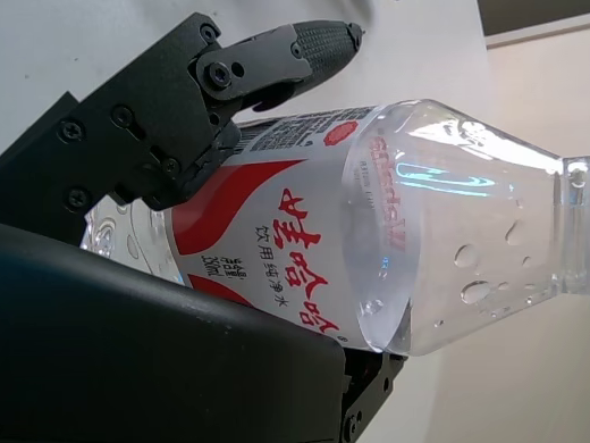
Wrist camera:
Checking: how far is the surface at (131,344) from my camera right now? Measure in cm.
5.7
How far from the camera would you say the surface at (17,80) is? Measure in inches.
7.3
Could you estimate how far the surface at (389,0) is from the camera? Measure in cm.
49.3
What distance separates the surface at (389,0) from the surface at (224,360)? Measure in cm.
51.6
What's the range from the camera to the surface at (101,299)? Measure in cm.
5.6
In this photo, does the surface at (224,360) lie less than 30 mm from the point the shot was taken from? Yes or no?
No
